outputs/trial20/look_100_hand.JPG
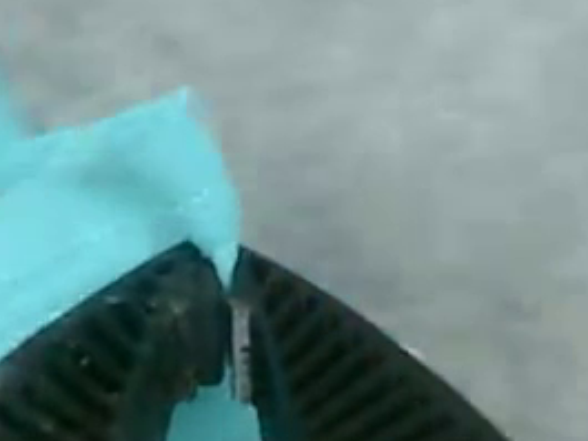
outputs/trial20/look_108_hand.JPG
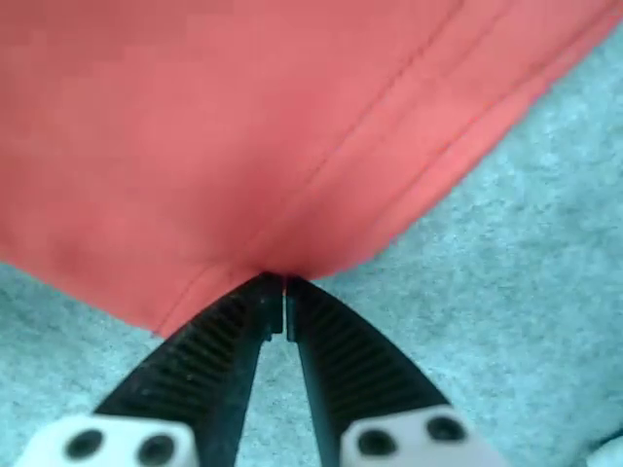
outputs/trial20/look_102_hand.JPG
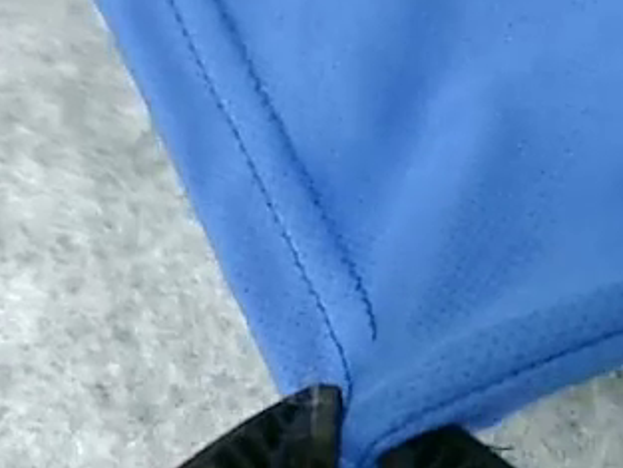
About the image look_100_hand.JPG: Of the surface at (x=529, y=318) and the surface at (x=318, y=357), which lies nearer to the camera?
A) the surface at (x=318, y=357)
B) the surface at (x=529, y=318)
A
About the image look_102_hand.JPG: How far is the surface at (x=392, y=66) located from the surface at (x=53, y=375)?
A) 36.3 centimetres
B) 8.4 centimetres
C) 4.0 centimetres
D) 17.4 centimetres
B
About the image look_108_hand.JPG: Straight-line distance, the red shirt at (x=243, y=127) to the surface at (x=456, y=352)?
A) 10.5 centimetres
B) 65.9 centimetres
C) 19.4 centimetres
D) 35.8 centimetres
A
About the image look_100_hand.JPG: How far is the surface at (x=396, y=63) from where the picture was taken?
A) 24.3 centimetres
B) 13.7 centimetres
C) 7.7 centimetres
A
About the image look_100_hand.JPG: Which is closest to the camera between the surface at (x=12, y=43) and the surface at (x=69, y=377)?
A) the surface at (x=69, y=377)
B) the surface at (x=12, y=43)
A
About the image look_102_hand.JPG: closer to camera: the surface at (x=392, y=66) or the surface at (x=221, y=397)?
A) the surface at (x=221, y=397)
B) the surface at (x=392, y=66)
B
